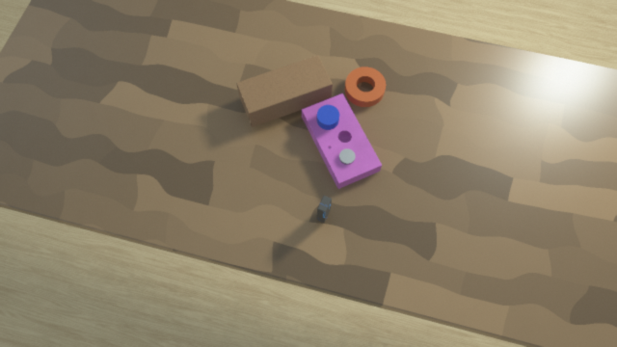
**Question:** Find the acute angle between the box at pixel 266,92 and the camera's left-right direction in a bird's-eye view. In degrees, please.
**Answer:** about 22°

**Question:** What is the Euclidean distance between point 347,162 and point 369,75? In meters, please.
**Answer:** about 0.172 m

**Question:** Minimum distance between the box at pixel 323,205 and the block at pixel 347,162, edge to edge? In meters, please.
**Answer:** about 0.038 m

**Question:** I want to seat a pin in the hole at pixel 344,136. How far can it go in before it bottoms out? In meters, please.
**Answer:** about 0.014 m

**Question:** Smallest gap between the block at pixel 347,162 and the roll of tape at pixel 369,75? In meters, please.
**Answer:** about 0.012 m

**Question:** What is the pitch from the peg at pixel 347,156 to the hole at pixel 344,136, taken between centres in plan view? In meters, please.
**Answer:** about 0.037 m

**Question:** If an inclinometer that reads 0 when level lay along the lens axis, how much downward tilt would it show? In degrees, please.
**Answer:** about 68°

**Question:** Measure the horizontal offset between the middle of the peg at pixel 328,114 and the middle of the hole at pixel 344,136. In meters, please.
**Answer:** about 0.040 m

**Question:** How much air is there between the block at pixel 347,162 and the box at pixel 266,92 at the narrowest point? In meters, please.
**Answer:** about 0.010 m

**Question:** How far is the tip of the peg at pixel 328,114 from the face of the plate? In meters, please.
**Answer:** about 0.019 m

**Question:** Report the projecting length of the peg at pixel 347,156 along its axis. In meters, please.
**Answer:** about 0.007 m

